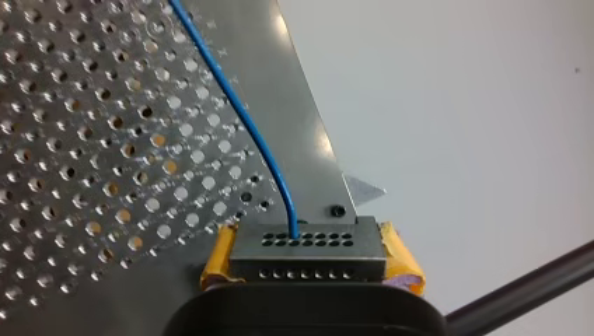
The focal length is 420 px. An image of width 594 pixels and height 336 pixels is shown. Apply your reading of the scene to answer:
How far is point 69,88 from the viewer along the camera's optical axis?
272mm

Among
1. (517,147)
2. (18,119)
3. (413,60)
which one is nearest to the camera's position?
(18,119)

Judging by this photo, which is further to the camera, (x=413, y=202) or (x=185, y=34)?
(x=413, y=202)

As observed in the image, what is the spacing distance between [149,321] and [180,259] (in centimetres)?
4.6

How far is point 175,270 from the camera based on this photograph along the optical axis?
29.1cm

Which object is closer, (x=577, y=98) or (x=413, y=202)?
(x=413, y=202)

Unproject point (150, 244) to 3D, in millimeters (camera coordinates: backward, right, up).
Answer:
(-287, -100, -44)

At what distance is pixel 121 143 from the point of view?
0.918ft

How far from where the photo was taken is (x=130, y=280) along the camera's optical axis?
28.5cm

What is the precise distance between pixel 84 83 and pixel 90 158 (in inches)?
1.94

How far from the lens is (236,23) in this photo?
11.47 inches

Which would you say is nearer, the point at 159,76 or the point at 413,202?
the point at 159,76

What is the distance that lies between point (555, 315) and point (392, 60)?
271 millimetres

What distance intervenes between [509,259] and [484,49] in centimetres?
18.6

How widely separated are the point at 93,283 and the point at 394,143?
9.58 inches

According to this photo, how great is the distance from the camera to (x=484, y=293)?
38.0 centimetres

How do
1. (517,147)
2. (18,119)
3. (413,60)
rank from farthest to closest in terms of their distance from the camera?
(517,147), (413,60), (18,119)

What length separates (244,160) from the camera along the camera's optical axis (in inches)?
11.68

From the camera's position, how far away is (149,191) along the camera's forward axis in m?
0.285

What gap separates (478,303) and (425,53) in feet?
0.731

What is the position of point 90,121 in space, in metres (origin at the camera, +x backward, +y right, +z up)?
(-0.275, -0.135, 0.038)

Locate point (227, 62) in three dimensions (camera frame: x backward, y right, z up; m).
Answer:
(-0.291, -0.049, 0.081)

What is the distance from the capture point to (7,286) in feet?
0.887
